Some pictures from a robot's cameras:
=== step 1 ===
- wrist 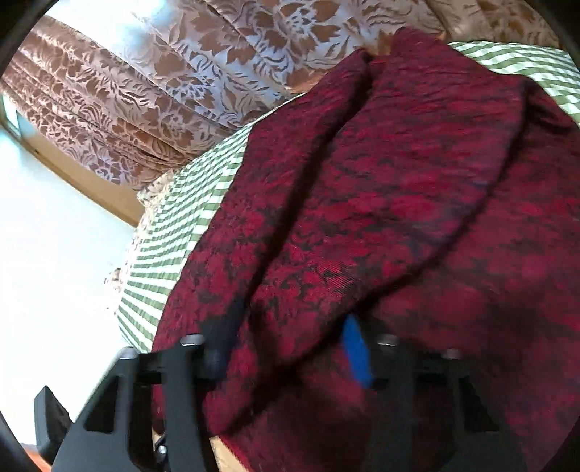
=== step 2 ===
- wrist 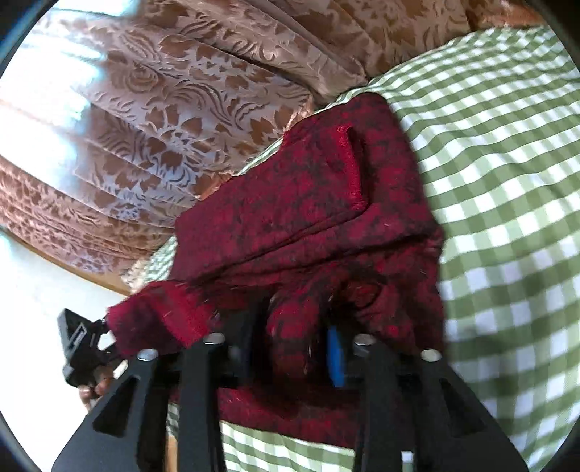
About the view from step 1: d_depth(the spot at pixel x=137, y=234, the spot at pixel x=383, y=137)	66.7 cm
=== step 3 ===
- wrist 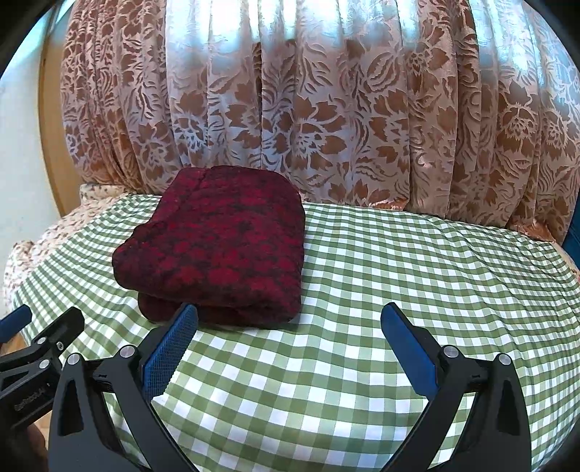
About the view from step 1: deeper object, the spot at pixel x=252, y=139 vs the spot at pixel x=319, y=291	the spot at pixel x=252, y=139
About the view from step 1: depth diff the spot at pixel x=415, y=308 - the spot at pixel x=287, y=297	-2.3 cm
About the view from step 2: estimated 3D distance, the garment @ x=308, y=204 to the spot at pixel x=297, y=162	4.9 cm
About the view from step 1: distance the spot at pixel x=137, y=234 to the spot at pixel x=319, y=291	98.5 cm
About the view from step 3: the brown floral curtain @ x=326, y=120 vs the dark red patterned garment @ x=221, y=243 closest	the dark red patterned garment
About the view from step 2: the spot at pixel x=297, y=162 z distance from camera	21.4 cm
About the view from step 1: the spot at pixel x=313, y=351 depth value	10.7 cm
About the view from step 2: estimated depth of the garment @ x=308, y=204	19.8 cm
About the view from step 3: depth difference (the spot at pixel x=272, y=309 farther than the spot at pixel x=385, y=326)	12.4 cm
